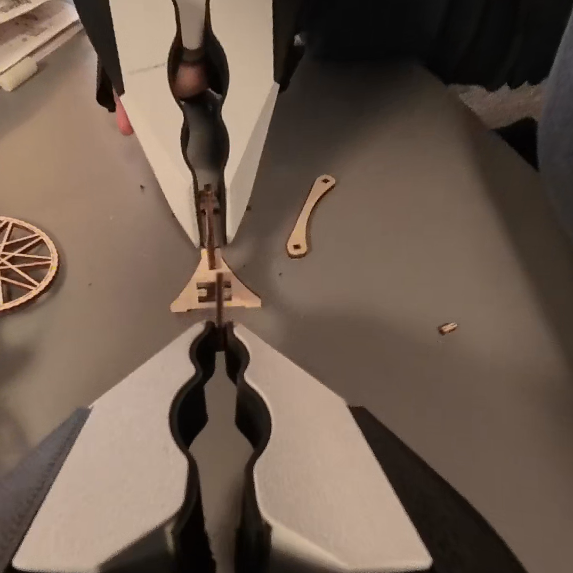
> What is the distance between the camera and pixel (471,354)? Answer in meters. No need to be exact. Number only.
0.19
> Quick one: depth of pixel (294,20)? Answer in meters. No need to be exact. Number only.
0.20
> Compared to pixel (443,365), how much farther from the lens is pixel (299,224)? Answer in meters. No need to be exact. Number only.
0.04
